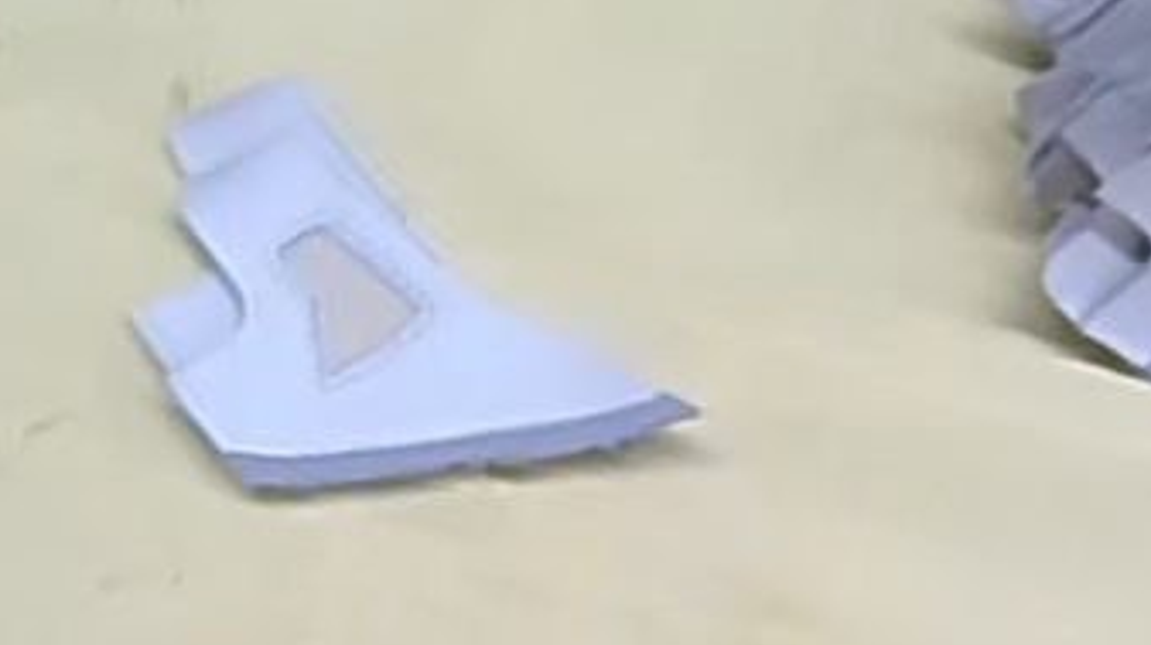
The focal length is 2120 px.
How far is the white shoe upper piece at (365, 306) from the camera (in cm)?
34.5
